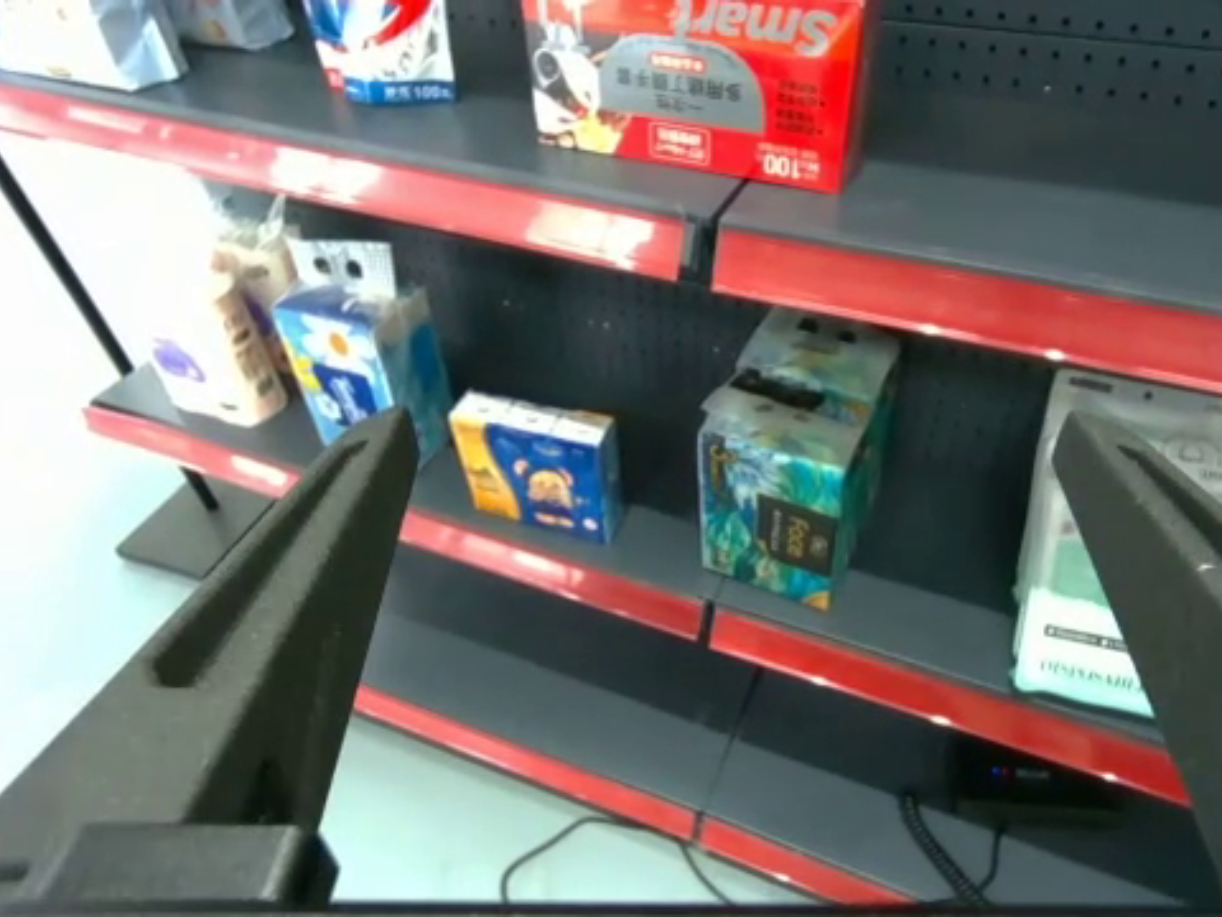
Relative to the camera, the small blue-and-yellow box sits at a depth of 802 mm.
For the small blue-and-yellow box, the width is 160 mm.
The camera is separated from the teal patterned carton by 699 mm.
